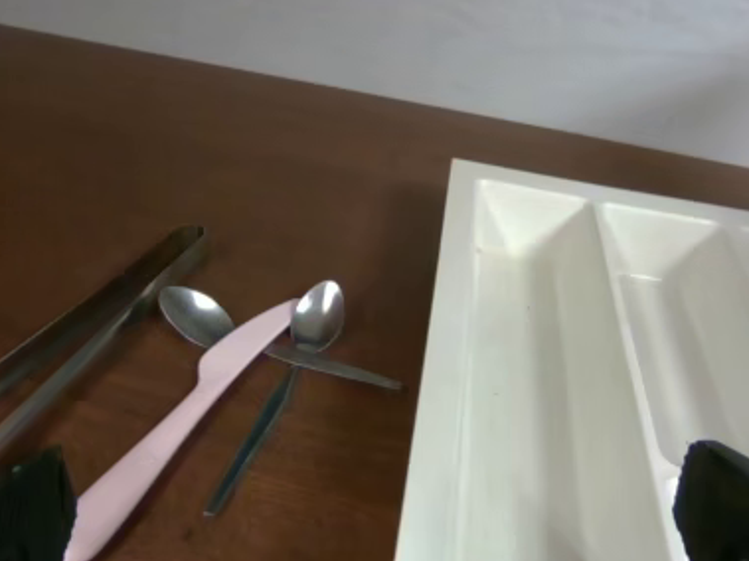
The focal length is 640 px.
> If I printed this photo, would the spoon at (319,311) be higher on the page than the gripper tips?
yes
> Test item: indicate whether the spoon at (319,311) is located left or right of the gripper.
left
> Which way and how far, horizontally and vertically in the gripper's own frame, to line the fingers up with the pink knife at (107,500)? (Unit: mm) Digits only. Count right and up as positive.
(-106, -125)
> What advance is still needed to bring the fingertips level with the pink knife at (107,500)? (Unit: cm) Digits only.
11
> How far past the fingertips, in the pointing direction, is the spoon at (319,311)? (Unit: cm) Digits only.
21
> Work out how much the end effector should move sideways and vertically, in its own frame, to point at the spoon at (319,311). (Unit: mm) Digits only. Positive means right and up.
(-31, -100)
